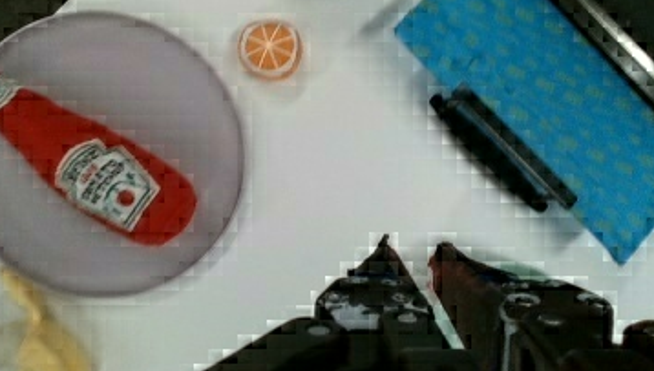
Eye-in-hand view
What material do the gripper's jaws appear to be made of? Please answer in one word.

Metal

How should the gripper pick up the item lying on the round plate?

It should close its jaws gently across the narrow width of the item's body and lift it straight up without dragging the plate.

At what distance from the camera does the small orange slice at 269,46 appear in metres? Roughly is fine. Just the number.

0.52

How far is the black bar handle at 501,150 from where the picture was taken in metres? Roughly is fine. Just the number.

0.52

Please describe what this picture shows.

A dark robotic gripper is positioned above a white surface holding a round plate with a red ketchup bottle on it, a small orange-slice item, a yellow object, and a blue patterned item with a black bar-shaped piece beside it.

